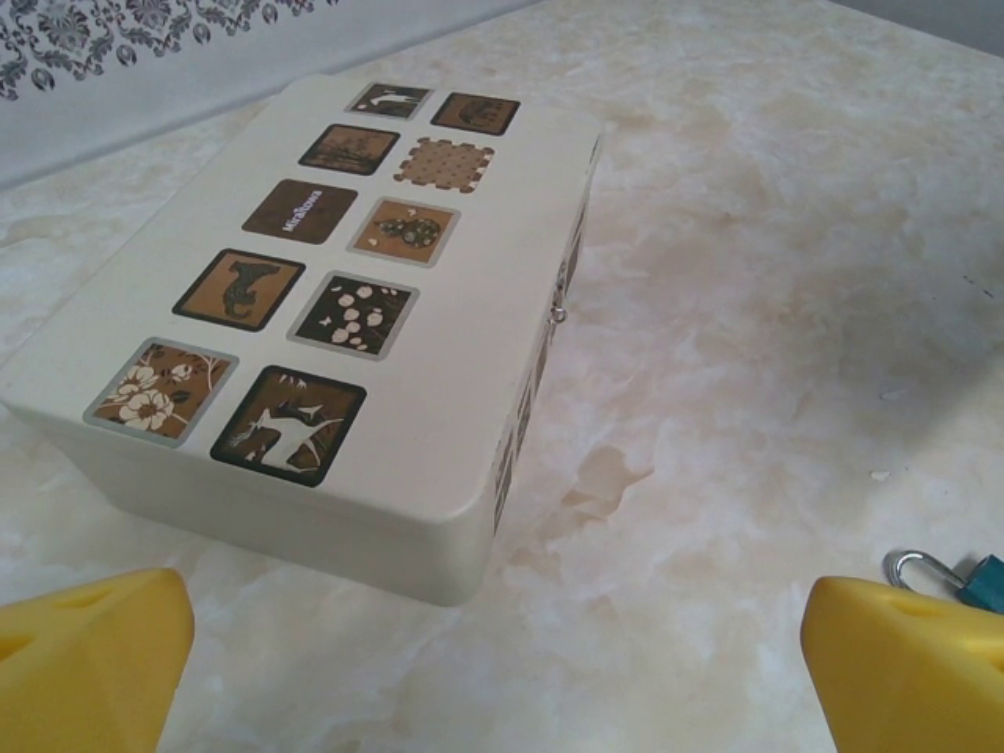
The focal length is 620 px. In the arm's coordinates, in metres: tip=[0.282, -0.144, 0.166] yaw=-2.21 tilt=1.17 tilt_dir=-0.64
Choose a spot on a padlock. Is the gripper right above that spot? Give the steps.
Padlock: pixel (974, 578)
Where the gripper would land: below the image
Gap right in the image ≈ 0.191 m
Gap up in the image ≈ 0.066 m
Image right, in the arm's axes = (cos(yaw), sin(yaw)) = (cos(-2.21), sin(-2.21)) = (-0.597, -0.803)
Image up, in the arm's axes = (-sin(yaw), cos(yaw)) = (0.803, -0.597)
Move = gap right * image right + gap up * image up = 0.191 * (-0.597, -0.803) + 0.066 * (0.803, -0.597) = (-0.061, -0.193) m
Target = tip + move = (0.282, -0.144) + (-0.061, -0.193) = (0.221, -0.337) m
Distance to move = sqrt((-0.061)^2 + (-0.193)^2) = 0.202 m
Lined up (within 0.02 m)? 0.202 >= 0.02, so no
